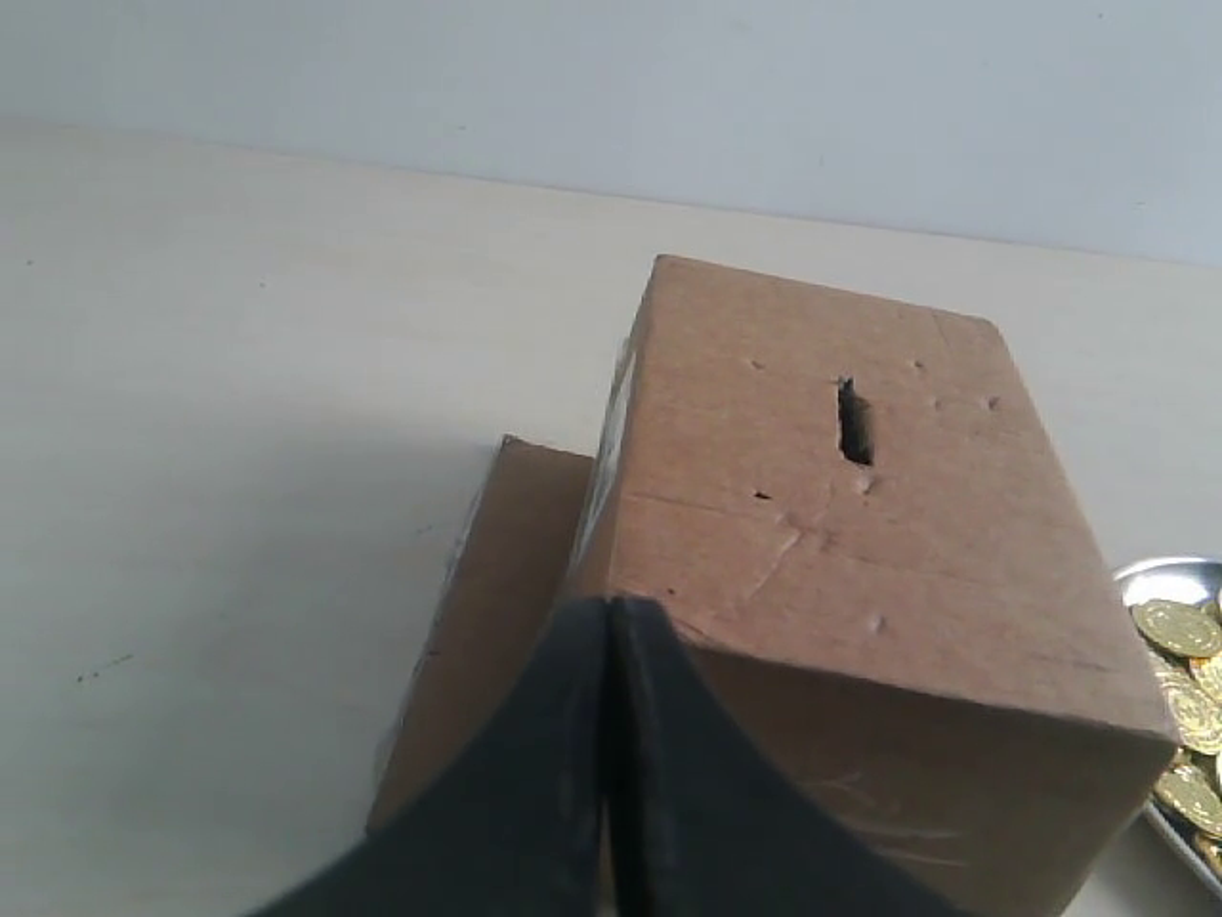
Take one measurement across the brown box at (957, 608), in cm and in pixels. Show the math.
Actual size ≈ 18.9 cm
Edges: (632, 330), (1155, 777)
Size in the image = sqrt((1155 - 632)^2 + (777 - 330)^2) = 688 px
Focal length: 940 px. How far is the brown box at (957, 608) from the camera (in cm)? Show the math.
Depth = focal length * actual size / size in the image = 940 * 18.9 / 688 = 25.8 cm
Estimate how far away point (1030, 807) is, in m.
0.22
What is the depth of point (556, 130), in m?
0.64
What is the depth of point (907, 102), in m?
0.63
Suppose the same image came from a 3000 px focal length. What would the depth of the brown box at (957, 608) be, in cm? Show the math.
Depth = focal length * actual size / size in the image = 3000 * 18.9 / 688 = 82.4 cm
